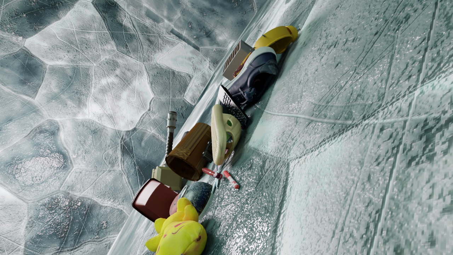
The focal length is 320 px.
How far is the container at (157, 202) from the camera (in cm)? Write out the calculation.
Edge pixels: (136, 194), (170, 215)
True span parallel to the image plane ≈ 13.3 cm
Span in the image = √((170 - 136)² + (215 - 194)²) = 40 px
Depth = focal length × true span / span in the image = 320 × 13.3 / 40 = 106.4 cm
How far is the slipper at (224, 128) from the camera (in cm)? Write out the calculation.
Edge pixels: (217, 104), (221, 165)
True span parallel to the image plane ≈ 17.1 cm
Span in the image = √((221 - 217)² + (165 - 104)²) = 61 px
Depth = focal length × true span / span in the image = 320 × 17.1 / 61 = 89.7 cm
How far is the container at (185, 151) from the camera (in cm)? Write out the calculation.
Edge pixels: (210, 126), (171, 169)
True span parallel to the image plane ≈ 20.0 cm
Span in the image = √((210 - 171)² + (169 - 126)²) = 58 px
Depth = focal length × true span / span in the image = 320 × 20.0 / 58 = 110.3 cm
